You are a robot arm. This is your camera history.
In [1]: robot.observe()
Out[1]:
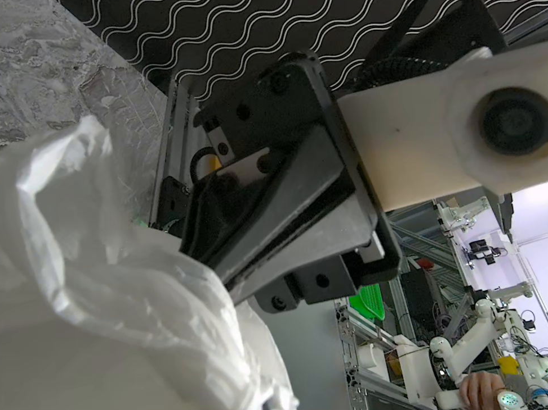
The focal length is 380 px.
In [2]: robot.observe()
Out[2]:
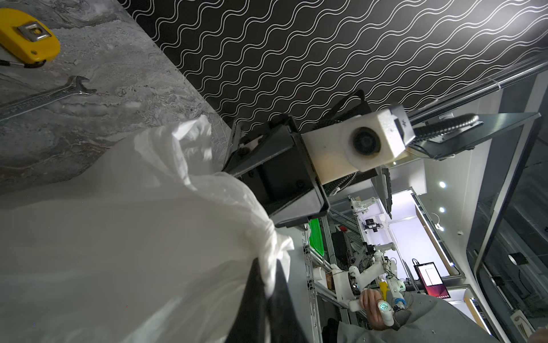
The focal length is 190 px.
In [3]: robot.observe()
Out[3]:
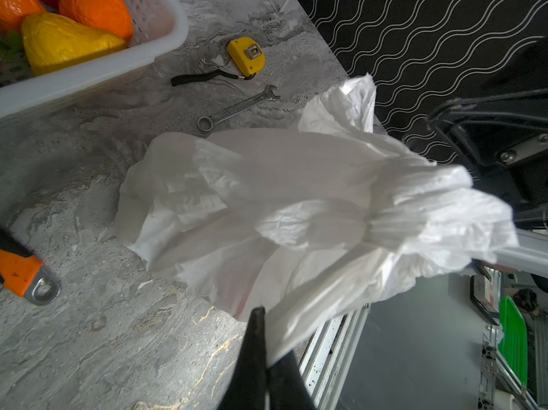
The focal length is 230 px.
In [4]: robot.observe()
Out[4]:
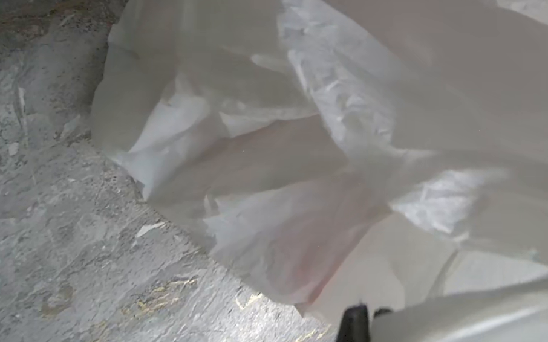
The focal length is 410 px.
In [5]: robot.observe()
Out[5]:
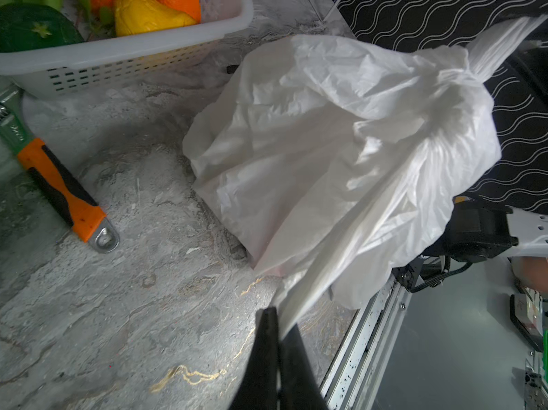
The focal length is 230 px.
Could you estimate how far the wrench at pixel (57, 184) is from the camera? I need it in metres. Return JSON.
{"estimate_m": 0.22}
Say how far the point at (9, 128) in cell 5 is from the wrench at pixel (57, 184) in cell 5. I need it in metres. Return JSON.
{"estimate_m": 0.06}
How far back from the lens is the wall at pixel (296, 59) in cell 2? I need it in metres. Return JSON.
{"estimate_m": 0.53}
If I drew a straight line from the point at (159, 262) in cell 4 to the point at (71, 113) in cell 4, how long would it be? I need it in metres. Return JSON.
{"estimate_m": 0.09}
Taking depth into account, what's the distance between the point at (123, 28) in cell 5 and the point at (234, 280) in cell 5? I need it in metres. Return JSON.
{"estimate_m": 0.28}
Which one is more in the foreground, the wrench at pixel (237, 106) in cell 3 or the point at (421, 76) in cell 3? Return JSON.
{"estimate": "wrench at pixel (237, 106) in cell 3"}
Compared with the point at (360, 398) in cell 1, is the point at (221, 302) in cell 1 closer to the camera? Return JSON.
{"estimate": true}
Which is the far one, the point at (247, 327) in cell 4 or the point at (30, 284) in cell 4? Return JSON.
{"estimate": "point at (247, 327) in cell 4"}
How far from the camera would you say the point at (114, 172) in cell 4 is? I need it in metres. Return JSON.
{"estimate_m": 0.27}
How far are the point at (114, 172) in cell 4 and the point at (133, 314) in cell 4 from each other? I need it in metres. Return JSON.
{"estimate_m": 0.08}
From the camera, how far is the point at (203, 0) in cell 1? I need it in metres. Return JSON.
{"estimate_m": 0.54}
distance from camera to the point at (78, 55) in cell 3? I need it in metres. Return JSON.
{"estimate_m": 0.20}
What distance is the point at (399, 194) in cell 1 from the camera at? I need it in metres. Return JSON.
{"estimate_m": 0.15}
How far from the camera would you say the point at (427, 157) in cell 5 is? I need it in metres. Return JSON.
{"estimate_m": 0.12}
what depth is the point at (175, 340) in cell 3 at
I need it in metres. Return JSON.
{"estimate_m": 0.27}
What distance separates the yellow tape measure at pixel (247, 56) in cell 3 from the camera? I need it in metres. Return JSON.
{"estimate_m": 0.37}
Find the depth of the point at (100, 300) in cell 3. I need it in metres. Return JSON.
{"estimate_m": 0.24}
